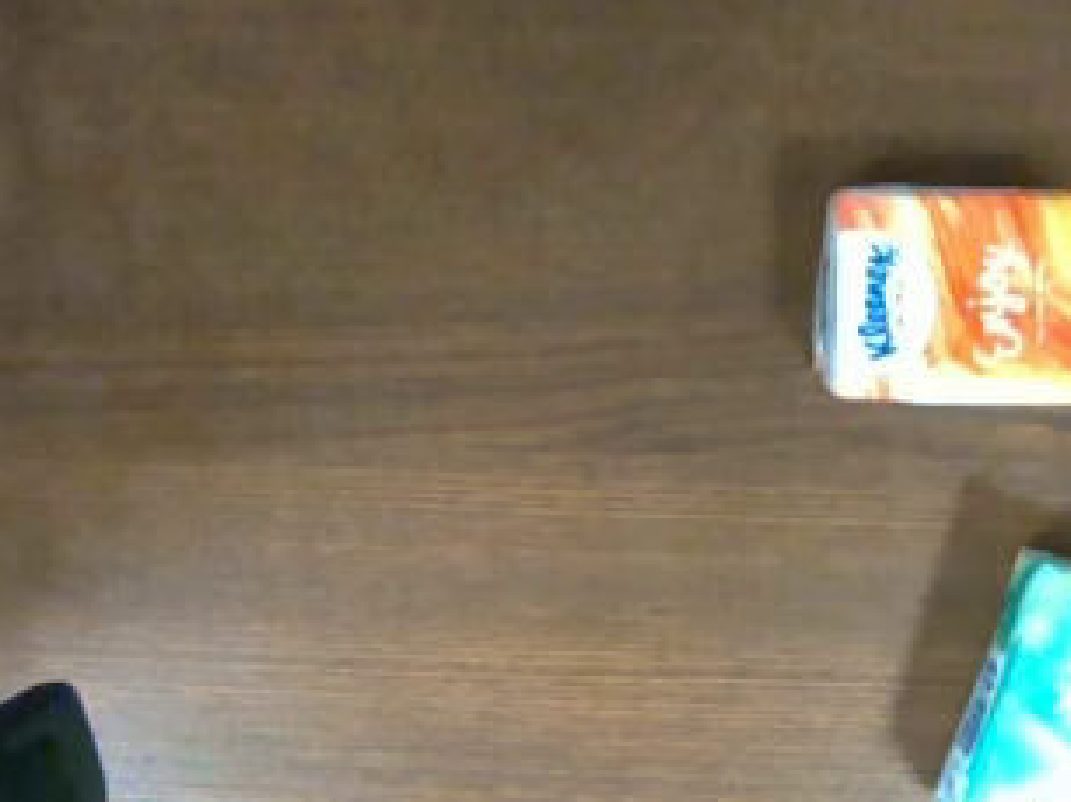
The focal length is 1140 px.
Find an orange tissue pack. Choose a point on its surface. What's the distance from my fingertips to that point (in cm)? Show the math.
Where the fingertips would meet: at (651, 740), depth ~ 9.5 cm
Orange tissue pack: at (978, 271), depth ~ 29.0 cm
Ahead = object depth - fingertip depth = 29.0 - 9.5 = 19.5 cm
Right of the fingertips ~ 8.1 cm
Down from the fingertips ~ -5.1 cm
Straight-line distance = sqrt(ahead**2 + right**2 + down**2) = sqrt(19.5**2 + 8.1**2 + (-5.1)**2) = 21.7 cm
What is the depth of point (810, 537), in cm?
31.5
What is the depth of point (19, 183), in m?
0.32
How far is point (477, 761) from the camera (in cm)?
31.6
